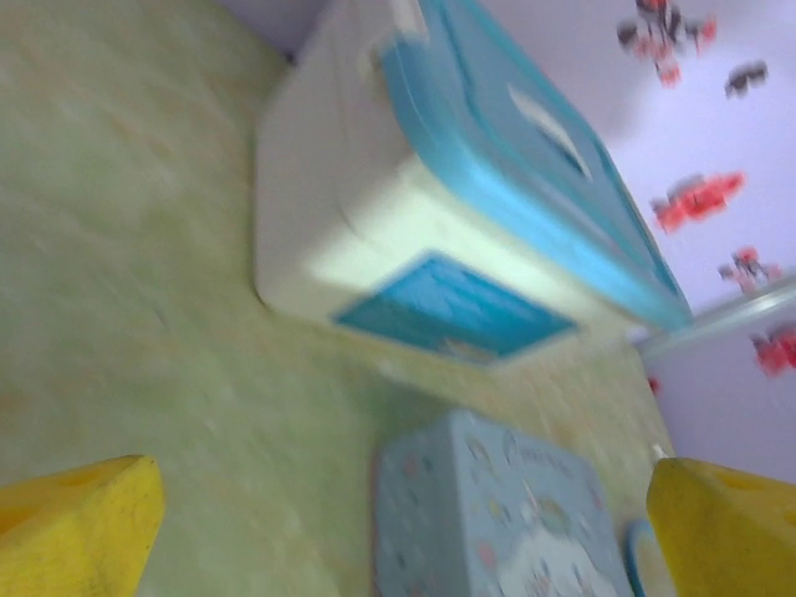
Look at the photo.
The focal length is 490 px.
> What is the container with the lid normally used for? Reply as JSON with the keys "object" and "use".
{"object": "lidded container", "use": "storing things and keeping them covered"}
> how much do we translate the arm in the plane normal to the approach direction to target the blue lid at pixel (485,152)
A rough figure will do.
right: 0.03 m; up: 0.02 m
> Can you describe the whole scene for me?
A white container with a blue lid sits on a mottled greenish surface, next to a pale blue box with small printed pictures. Behind them is a pale surface with a red and dark floral-looking pattern. The image is blurry and tilted, and yellow gripper fingers show at the lower left and right edges.
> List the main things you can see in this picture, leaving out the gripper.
lidded container, printed box, greenish surface, patterned backdrop
